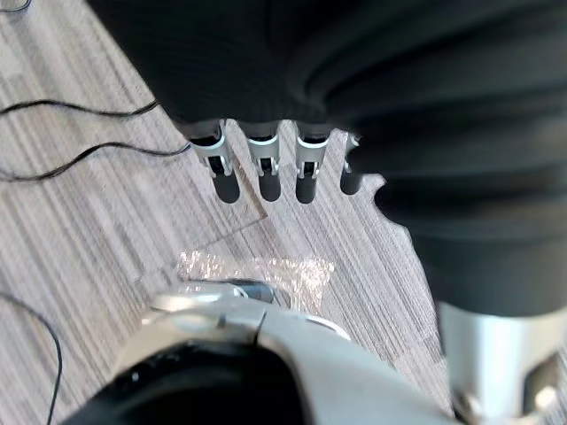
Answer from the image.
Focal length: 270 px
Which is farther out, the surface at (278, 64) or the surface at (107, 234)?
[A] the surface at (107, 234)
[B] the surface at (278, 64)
A
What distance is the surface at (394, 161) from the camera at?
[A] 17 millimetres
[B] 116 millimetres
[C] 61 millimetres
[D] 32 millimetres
C
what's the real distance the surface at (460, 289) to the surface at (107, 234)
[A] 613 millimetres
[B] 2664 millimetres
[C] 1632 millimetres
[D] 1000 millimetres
A
